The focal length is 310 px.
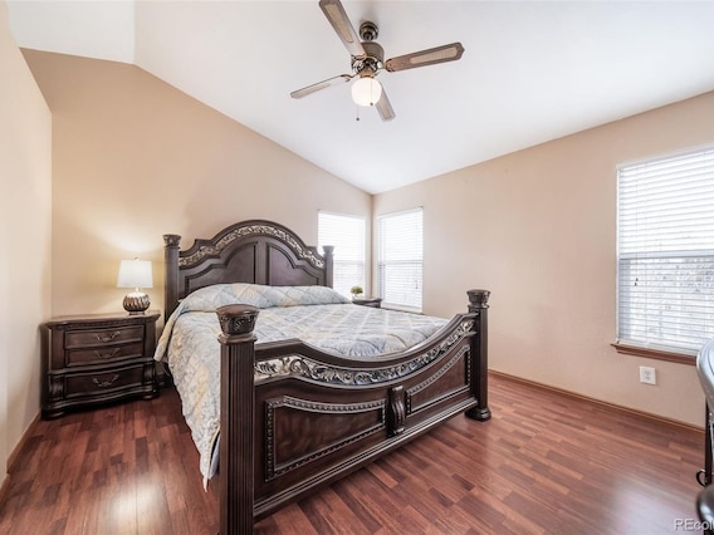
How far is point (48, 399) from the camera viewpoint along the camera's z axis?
2351mm

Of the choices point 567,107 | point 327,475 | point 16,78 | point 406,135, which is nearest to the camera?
point 327,475

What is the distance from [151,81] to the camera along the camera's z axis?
3160 millimetres

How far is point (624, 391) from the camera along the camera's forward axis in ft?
8.31

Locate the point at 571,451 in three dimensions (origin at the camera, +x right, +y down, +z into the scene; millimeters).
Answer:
(1377, 1187, 1992)

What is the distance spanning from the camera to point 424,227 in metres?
4.15

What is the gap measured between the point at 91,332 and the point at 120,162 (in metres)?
1.63

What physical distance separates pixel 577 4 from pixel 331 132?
2.30 metres

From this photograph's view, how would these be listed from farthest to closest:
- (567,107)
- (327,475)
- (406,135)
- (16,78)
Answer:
(406,135), (567,107), (16,78), (327,475)

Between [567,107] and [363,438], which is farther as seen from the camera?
[567,107]

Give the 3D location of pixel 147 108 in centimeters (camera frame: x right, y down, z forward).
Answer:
(-216, -163, 312)

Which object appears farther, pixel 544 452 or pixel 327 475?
pixel 544 452

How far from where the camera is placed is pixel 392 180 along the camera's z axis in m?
4.33

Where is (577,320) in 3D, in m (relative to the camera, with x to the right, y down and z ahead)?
(1.97, 0.48, 2.78)

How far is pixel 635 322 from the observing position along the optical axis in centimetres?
252

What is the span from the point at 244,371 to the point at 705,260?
3145mm

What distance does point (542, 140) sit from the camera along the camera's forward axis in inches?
117

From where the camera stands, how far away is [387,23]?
2.05 meters

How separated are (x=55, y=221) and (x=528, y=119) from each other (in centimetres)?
428

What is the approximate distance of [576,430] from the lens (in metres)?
2.26

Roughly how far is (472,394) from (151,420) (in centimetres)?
252

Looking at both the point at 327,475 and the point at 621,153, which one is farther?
the point at 621,153

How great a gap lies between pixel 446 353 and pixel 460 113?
212cm
